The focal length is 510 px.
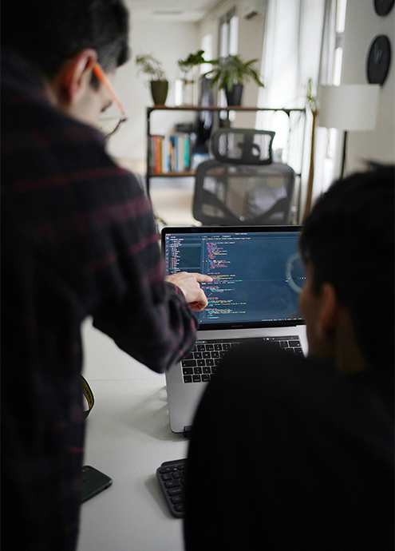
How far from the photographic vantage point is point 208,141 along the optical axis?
8.00m

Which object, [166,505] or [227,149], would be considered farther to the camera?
[227,149]

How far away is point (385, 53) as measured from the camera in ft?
10.5

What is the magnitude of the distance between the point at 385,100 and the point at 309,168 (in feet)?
3.14

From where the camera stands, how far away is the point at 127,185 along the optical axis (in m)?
0.58

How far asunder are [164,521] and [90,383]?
48 cm

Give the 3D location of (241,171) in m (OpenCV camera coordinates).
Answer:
(0.27, -0.63, 3.11)

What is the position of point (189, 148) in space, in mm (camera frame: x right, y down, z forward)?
(-77, -1228, 4953)

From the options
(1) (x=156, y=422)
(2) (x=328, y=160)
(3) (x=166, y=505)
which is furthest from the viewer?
(2) (x=328, y=160)

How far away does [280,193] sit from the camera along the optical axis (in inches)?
120

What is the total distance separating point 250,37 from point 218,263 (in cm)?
589

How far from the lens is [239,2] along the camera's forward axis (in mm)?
6434

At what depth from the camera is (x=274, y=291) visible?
1.22 metres

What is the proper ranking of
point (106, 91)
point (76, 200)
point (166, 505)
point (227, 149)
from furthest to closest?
1. point (227, 149)
2. point (166, 505)
3. point (106, 91)
4. point (76, 200)

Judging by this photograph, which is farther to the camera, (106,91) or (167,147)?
(167,147)

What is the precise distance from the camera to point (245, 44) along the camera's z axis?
6449mm

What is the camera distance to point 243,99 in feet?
21.9

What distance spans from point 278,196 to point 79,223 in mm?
2620

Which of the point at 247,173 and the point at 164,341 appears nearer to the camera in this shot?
the point at 164,341

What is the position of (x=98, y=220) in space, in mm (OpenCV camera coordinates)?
(-106, -58, 549)

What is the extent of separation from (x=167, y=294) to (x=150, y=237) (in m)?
0.15

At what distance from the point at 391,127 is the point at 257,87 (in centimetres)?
326

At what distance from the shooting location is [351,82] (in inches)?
150
